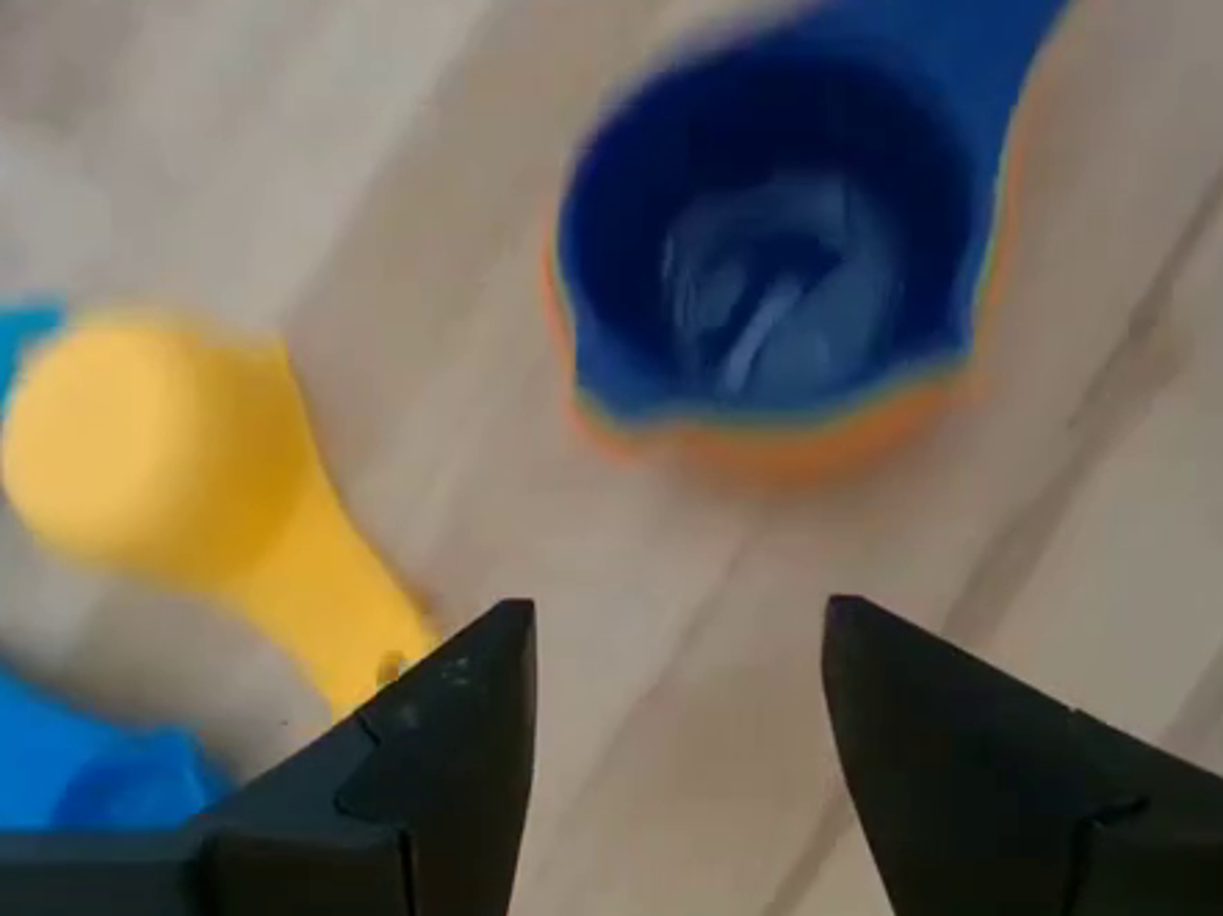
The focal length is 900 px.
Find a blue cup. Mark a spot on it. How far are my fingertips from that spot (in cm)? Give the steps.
Where the fingertips would meet: at (688, 635), depth: about 11.0 cm
Blue cup: at (778, 225), depth: about 19.3 cm
Forward = object depth - fingertip depth = 19.3 - 11.0 = 8.3 cm
Right of the fingertips: about 2.7 cm
Down from the fingertips: about -7.4 cm
Distance = sqrt(forward^2 + right^2 + down^2) = sqrt(8.3^2 + 2.7^2 + (-7.4)^2) = 11.4 cm
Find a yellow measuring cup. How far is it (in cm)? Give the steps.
Position in the image: (164, 474)
Edge pixels: (25, 363), (391, 576)
Size in pixels = sqrt((391 - 25)^2 + (576 - 363)^2) = 423 px
Real size: about 10.0 cm
Depth = focal length * real size / size in pixels = 900 * 10.0 / 423 = 21.3 cm
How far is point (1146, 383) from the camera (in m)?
0.196
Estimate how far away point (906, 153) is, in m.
0.168
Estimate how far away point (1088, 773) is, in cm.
6.2
